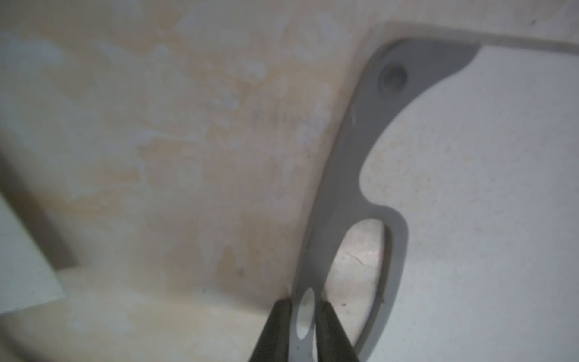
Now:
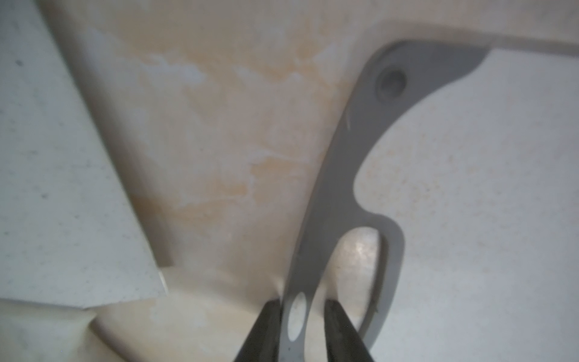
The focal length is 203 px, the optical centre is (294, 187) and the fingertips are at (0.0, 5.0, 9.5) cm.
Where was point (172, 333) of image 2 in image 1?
[97, 340]
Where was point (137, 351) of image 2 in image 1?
out of view
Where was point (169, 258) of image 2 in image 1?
[72, 258]
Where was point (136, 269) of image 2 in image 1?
[27, 272]
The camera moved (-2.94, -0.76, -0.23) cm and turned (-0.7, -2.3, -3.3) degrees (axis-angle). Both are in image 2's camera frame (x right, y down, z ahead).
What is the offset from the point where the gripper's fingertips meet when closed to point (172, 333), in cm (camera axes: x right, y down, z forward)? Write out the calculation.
In image 1: (97, 340)
Lens distortion: small
With the camera's turn undone = (97, 340) rotated by (0.7, 2.3, 3.3) degrees = (106, 320)
Shift in x = 106 - 172 = -66 px
Pixels from centre = 106 - 294 = -188 px
Depth = (focal length · move right - pixels from centre · move ahead) / shift = (203 · (-2.94) - (-188) · (-0.23)) / (-66) = (-596.82 - 43.24) / (-66) = -640.06 / (-66) = 9.7 cm
Right of the camera ≈ -5.9 cm
Down from the camera ≈ 6.6 cm
Offset = (right, down, depth) - fingertips = (-5.9, 6.6, 9.7) - (0.0, 5.0, 9.5) = (-5.9, 1.6, 0.2) cm
Would closing now pinch that exact spot? no
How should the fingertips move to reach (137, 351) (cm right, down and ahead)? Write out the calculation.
In image 1: out of view, so can't triangulate
Depth by eye ≈ 10.1 cm
Right of the camera ≈ -7.9 cm
Down from the camera ≈ 7.7 cm
Offset = (right, down, depth) - fingertips = (-7.9, 7.7, 10.1) - (0.0, 5.0, 9.5) = (-7.9, 2.7, 0.6) cm
Would closing now pinch that exact spot? no
